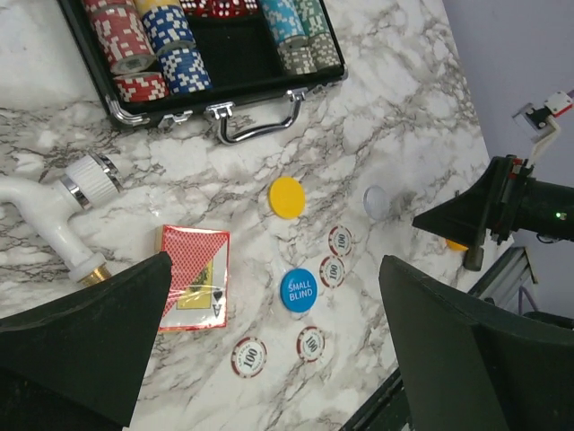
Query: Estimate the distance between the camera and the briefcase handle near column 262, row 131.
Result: About 15.7 in
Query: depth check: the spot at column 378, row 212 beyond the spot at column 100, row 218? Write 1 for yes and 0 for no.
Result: 1
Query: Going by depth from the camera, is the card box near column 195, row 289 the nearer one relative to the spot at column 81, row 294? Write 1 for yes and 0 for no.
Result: 0
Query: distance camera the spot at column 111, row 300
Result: About 4.0 in
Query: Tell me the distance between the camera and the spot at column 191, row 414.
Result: About 12.6 in
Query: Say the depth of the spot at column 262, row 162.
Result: About 15.8 in
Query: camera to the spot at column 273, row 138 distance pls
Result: About 16.3 in
